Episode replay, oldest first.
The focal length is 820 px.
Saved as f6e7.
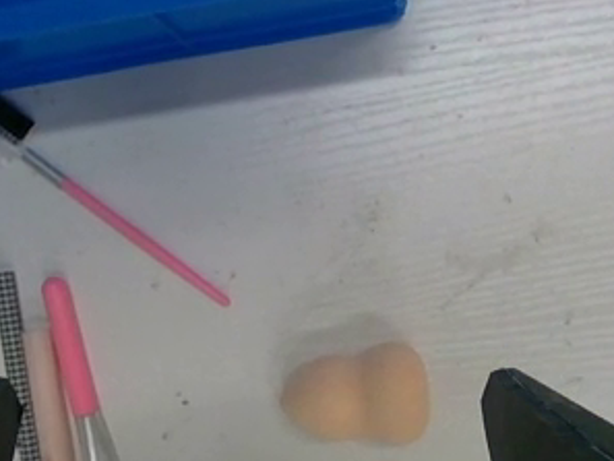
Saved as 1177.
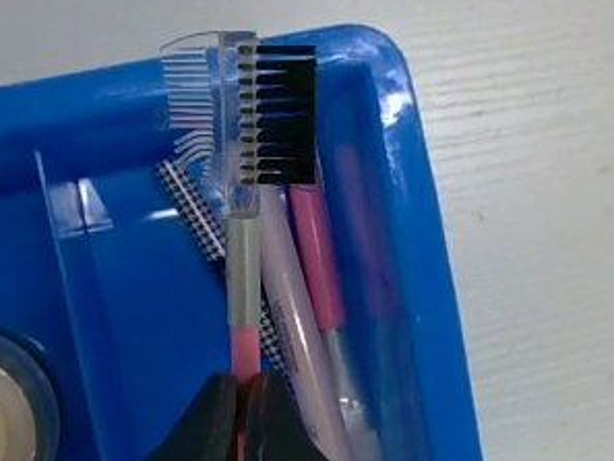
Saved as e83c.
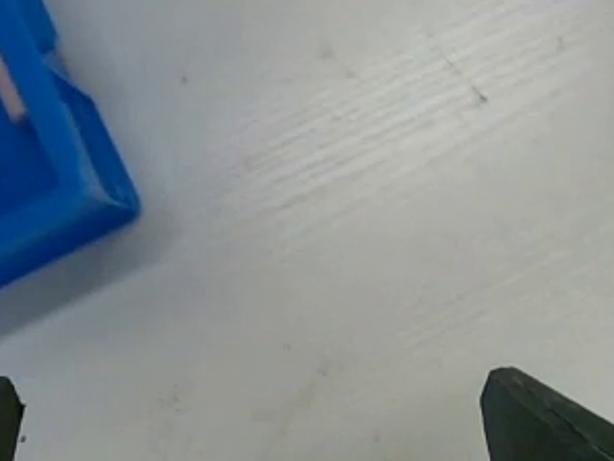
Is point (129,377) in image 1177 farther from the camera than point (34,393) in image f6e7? nope
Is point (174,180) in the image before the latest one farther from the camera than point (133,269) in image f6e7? nope
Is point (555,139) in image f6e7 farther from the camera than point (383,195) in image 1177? yep
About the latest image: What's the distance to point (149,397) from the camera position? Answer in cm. approx. 33.9 cm
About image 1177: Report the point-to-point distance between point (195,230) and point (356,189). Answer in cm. approx. 6.9 cm
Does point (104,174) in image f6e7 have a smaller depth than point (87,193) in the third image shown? nope
